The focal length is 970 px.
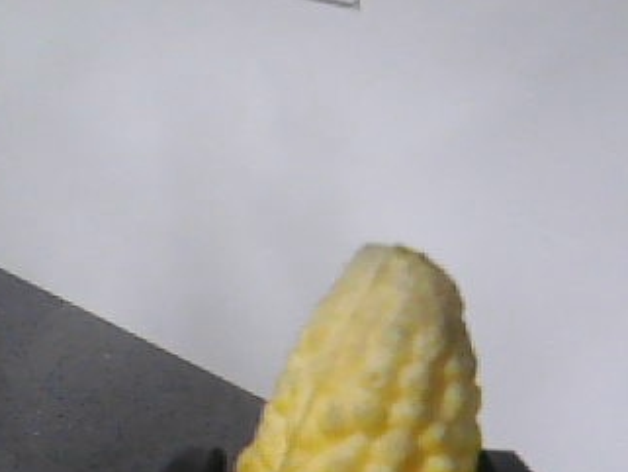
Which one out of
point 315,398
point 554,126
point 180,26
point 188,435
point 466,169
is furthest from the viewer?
point 188,435

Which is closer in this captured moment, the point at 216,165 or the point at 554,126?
the point at 554,126

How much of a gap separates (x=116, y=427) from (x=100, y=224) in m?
0.185

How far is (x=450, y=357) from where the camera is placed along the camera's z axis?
0.339 feet

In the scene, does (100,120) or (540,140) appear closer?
(540,140)

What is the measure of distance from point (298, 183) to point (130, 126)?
171 millimetres

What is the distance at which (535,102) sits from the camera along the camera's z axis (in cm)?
54.2

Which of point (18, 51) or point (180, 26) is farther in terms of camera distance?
point (18, 51)

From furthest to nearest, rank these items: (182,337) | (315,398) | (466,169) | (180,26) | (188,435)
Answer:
(182,337), (188,435), (180,26), (466,169), (315,398)

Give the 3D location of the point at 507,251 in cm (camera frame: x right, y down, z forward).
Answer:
(12.1, 1.0, 60.0)

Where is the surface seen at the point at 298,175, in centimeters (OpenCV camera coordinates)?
(-1.1, -4.2, 69.0)

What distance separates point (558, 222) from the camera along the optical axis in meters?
0.565

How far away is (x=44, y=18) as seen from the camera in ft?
2.620

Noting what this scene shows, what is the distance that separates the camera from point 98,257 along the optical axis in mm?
897

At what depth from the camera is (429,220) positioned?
62.9 cm

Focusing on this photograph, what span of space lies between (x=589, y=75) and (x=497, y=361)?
215 mm

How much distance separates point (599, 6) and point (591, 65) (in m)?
0.031

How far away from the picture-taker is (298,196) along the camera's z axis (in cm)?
70.0

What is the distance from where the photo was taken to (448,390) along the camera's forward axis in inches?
4.00

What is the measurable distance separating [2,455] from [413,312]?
0.743 meters

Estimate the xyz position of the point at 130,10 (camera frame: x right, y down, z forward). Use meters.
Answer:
(-0.134, -0.165, 0.728)

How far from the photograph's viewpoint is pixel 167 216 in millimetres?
808
